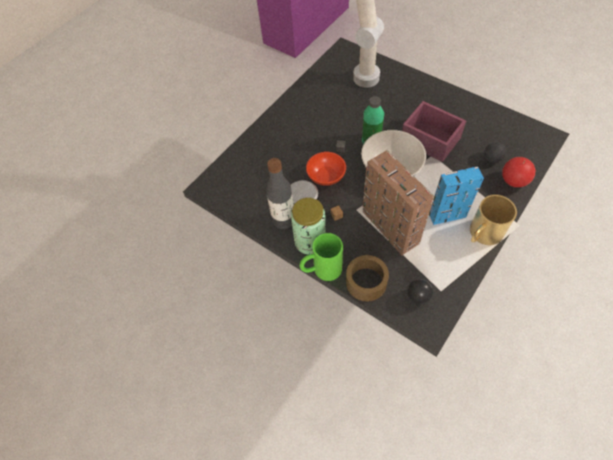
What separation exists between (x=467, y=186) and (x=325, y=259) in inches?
14.62

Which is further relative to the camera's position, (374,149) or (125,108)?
(125,108)

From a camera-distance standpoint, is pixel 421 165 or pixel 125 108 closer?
pixel 421 165

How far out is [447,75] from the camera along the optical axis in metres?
2.451

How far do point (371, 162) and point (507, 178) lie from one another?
41.2cm

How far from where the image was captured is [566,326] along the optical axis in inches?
68.64

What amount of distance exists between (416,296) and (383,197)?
240mm

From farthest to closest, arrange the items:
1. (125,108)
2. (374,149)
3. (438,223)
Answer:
(125,108), (374,149), (438,223)

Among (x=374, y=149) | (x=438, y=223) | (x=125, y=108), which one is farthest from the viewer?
(x=125, y=108)

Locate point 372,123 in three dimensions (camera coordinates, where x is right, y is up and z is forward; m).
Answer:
(0.179, 0.287, 1.290)

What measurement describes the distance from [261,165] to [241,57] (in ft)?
4.822

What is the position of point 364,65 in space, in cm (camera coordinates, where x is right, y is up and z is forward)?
(17.7, 49.6, 144.5)

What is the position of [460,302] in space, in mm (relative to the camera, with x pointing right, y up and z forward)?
(360, -170, 1115)

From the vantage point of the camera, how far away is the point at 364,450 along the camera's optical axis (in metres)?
1.563

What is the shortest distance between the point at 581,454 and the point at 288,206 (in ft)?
4.140

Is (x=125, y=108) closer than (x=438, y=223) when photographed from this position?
No

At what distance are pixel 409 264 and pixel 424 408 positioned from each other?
70.5 cm

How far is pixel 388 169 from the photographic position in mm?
1066

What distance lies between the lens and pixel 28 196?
2.182 meters

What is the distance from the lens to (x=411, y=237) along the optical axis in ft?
3.709

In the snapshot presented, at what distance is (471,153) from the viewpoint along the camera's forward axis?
1342 mm

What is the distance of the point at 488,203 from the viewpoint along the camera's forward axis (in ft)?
3.850

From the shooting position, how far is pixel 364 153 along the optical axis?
1303 mm
